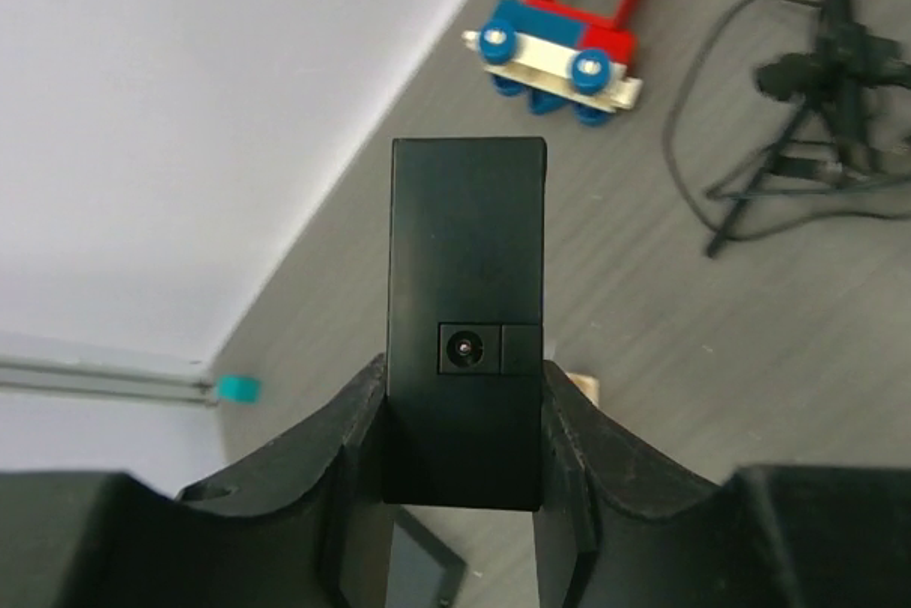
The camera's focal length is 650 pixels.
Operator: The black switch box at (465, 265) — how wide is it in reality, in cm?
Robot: Around 2.7 cm
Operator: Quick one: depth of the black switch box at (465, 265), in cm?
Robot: Around 11.3 cm
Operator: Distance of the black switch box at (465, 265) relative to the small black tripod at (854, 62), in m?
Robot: Around 0.249 m
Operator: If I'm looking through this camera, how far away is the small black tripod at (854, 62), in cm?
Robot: Around 27.5 cm
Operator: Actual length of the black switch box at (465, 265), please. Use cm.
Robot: Around 6.4 cm
